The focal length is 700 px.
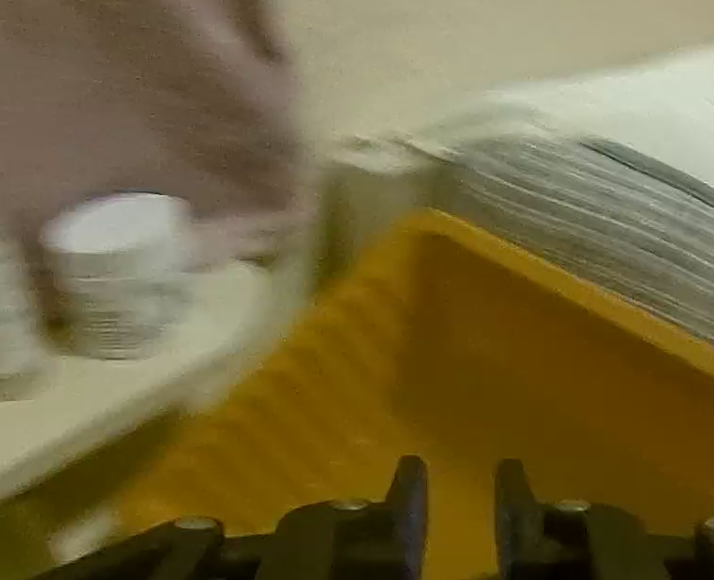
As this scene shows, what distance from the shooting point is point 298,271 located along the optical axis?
1.679 ft

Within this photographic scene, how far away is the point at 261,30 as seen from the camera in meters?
0.364

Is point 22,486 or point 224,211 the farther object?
point 224,211

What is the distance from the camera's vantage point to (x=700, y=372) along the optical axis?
23.4 centimetres

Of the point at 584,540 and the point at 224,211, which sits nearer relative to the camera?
the point at 584,540

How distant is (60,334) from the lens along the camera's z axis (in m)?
0.332

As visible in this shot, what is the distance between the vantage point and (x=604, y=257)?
336mm

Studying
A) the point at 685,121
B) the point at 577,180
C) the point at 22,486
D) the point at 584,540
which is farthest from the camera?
the point at 685,121

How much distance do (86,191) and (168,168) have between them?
0.157ft

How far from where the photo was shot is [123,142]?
1.106ft

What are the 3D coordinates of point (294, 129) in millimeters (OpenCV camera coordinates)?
(-38, -93, 402)

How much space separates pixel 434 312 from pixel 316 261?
0.617 feet

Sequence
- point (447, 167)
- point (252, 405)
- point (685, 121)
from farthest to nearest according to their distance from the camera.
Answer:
point (685, 121)
point (447, 167)
point (252, 405)

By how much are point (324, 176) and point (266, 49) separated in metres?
0.138

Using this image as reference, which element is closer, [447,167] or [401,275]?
[401,275]

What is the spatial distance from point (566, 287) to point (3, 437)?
251 millimetres

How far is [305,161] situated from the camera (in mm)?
421

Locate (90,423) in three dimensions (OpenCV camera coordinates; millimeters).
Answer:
(-116, 56, 283)

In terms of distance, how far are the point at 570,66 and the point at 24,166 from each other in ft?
1.736

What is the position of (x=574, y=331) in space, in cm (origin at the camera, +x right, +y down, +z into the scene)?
(9.1, 1.7, 28.6)

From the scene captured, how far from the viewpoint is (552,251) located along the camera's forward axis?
35.2 centimetres

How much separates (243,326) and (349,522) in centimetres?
24.4

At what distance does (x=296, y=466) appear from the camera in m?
0.336
